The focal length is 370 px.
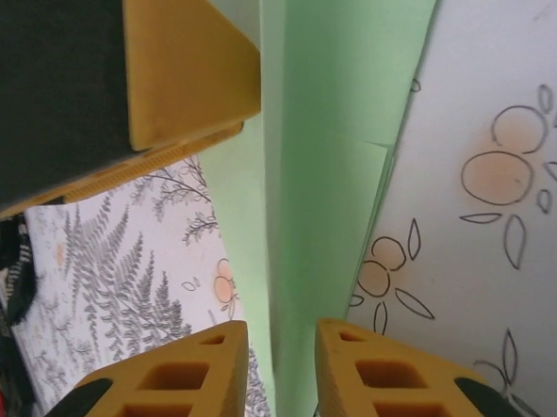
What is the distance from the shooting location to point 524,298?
0.07m

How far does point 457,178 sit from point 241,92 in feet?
0.17

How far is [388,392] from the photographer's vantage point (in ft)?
0.20

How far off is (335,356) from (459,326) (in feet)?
0.10

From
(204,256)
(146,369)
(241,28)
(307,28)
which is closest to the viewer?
(146,369)

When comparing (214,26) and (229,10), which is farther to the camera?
(229,10)

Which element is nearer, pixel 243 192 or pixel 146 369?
pixel 146 369

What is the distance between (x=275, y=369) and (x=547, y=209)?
82 mm

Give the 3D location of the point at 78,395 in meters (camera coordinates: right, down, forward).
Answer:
(-0.032, 0.030, 0.060)

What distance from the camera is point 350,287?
9.9 cm

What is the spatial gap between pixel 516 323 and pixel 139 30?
88 mm

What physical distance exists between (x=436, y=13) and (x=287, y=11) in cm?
4.1

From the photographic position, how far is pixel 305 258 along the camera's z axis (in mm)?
106

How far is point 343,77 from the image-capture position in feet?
0.31

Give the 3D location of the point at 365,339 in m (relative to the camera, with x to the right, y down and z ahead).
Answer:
(0.018, 0.028, 0.079)

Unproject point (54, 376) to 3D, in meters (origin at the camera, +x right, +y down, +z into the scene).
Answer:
(-0.169, 0.127, 0.280)

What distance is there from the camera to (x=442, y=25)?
0.261ft

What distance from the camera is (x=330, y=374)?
71 mm

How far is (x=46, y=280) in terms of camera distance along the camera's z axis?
28.0 cm

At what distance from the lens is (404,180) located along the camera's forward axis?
0.09 meters

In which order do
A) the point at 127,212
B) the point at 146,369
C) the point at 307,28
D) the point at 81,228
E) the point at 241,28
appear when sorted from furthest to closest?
the point at 81,228 → the point at 127,212 → the point at 241,28 → the point at 307,28 → the point at 146,369

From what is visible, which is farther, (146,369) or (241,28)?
(241,28)
